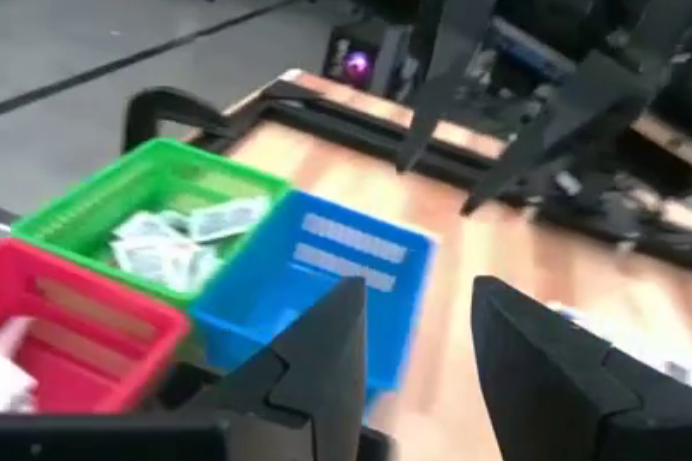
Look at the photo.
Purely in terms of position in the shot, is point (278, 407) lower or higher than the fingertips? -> In the shot, point (278, 407) appears lower than the fingertips.
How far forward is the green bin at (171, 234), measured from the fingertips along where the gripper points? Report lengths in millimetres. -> 267 millimetres more.
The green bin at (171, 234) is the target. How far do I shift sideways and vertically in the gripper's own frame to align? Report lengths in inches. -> It's 6.0 inches left and 3.8 inches down in the gripper's frame.
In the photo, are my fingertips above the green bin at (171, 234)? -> No.
